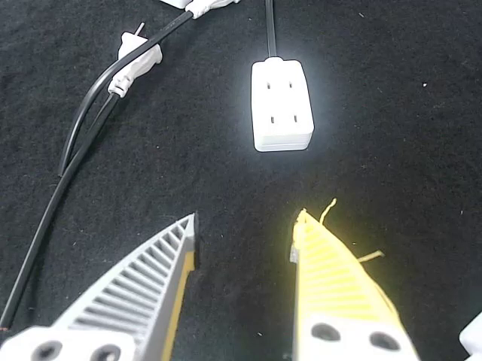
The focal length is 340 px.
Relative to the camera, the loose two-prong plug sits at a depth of 0.195 metres.
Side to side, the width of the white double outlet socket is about 0.030 metres.
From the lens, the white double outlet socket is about 0.176 metres away.
